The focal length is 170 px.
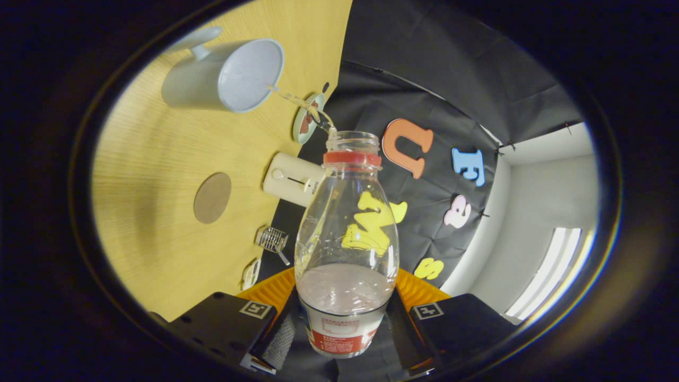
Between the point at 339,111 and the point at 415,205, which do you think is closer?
the point at 339,111

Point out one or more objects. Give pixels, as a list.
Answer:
- thin clear stream (299,101)
- worktop (153,159)
- single grey cup (226,74)

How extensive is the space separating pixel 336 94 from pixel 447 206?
1.00m

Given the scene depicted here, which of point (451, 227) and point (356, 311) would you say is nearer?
point (356, 311)

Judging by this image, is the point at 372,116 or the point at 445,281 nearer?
the point at 372,116

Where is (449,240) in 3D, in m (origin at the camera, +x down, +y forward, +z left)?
(0.340, 1.026, -0.729)

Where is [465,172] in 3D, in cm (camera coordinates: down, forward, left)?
(-20.0, 97.1, -82.7)

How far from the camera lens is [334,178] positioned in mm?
90

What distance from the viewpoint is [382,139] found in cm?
81.8

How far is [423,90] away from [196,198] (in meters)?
1.20

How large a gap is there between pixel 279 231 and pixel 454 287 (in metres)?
1.60

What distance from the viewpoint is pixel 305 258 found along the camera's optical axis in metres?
0.09

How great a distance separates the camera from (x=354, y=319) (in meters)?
0.07

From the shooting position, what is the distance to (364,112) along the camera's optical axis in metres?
0.77

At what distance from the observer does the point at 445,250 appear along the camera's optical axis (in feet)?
3.40

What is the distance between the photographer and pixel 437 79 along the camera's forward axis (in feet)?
2.17

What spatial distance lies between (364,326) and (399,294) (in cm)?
3.2

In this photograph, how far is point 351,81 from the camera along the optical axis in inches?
28.93
